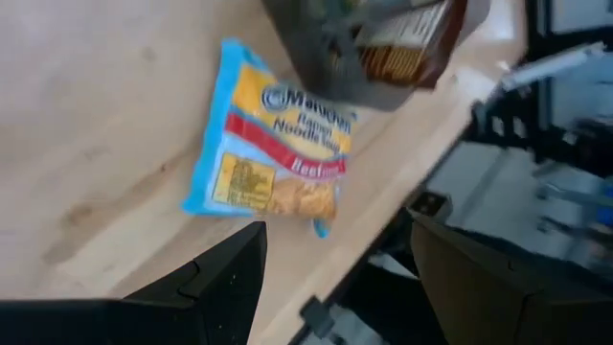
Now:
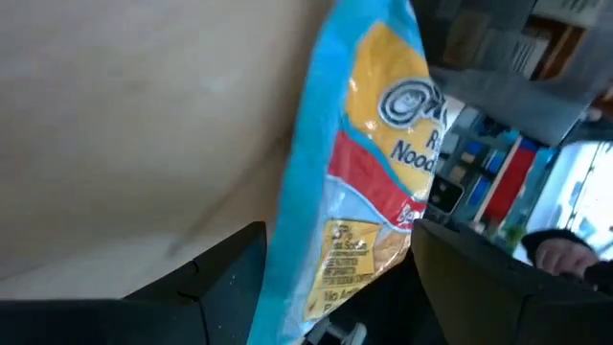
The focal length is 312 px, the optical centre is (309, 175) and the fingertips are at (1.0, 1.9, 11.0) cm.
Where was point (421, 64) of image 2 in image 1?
[274, 79]
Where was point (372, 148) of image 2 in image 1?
[260, 123]
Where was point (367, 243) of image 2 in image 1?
[267, 178]
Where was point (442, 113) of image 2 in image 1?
[303, 103]
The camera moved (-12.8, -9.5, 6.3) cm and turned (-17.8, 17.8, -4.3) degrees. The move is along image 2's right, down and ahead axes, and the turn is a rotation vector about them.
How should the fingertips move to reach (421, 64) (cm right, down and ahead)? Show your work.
Same point in image 1: (274, 79)
Lens distortion: small
With the camera's turn undone = (274, 79) rotated by (17.8, -17.8, 4.3) degrees = (166, -67)
Shift in x = 166 - 421 = -255 px
Pixels from centre = 166 - 309 = -143 px
Depth = (focal length × move right - pixels from centre × move ahead) / shift = (312 × (-12.8) - (-143) × 6.3) / (-255) = (-3993.6 - (-900.9)) / (-255) = -3092.7 / (-255) = 12.1 cm
Right of the camera = (x - centre x) × depth / focal length = (421 - 309) × 12.1 / 312 = 4.3 cm
Down from the camera = (y - centre y) × depth / focal length = (64 - 175) × 12.1 / 312 = -4.3 cm
Offset = (right, down, depth) - fingertips = (4.3, -4.3, 12.1) - (1.0, 1.9, 11.0) = (3.3, -6.2, 1.1) cm
Between the fingers? no
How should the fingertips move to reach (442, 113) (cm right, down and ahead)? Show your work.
Same point in image 1: (303, 103)
Lens distortion: small
With the camera's turn undone = (303, 103) rotated by (17.8, -17.8, 4.3) degrees = (204, -24)
Shift in x = 204 - 442 = -238 px
Pixels from centre = 204 - 309 = -105 px
Depth = (focal length × move right - pixels from centre × move ahead) / shift = (312 × (-12.8) - (-105) × 6.3) / (-238) = (-3993.6 - (-661.5)) / (-238) = -3332.1 / (-238) = 14.0 cm
Right of the camera = (x - centre x) × depth / focal length = (442 - 309) × 14.0 / 312 = 6.0 cm
Down from the camera = (y - centre y) × depth / focal length = (113 - 175) × 14.0 / 312 = -2.8 cm
Offset = (right, down, depth) - fingertips = (6.0, -2.8, 14.0) - (1.0, 1.9, 11.0) = (5.0, -4.7, 3.0) cm
Between the fingers? no
